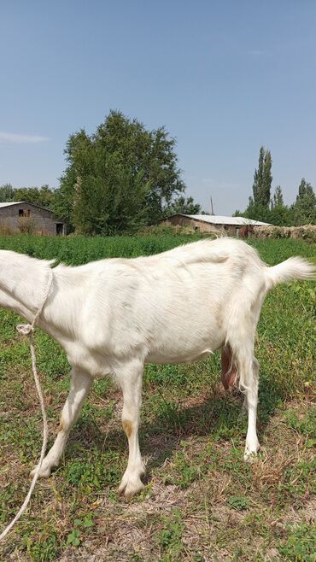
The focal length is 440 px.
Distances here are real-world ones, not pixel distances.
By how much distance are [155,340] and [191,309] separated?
1.13 feet

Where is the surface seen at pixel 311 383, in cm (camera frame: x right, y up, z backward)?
(145, -98, -420)

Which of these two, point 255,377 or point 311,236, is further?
point 311,236

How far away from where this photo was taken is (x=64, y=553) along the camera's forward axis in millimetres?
2303

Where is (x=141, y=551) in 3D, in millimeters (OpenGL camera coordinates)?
(-87, -1411, -2311)

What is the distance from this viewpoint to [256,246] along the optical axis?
70.1 ft

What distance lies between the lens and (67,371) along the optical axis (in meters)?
4.83

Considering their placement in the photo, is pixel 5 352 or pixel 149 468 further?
pixel 5 352

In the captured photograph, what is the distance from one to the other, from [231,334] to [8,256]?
1679mm

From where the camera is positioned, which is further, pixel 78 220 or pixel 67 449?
pixel 78 220

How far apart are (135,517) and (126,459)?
55 cm

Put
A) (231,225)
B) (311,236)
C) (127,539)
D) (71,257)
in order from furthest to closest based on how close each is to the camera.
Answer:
(231,225) → (311,236) → (71,257) → (127,539)

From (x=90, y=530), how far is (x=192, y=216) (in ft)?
173

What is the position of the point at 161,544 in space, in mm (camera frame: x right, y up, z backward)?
(20, -1397, -2348)

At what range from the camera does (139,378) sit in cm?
288

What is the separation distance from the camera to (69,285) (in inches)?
110

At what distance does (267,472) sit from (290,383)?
147 cm

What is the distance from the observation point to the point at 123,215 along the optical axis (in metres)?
32.9

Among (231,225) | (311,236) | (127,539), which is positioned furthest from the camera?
(231,225)

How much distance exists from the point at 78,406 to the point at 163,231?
3725 centimetres

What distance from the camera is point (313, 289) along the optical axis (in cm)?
642

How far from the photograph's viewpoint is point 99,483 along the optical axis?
113 inches

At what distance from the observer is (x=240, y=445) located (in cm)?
342
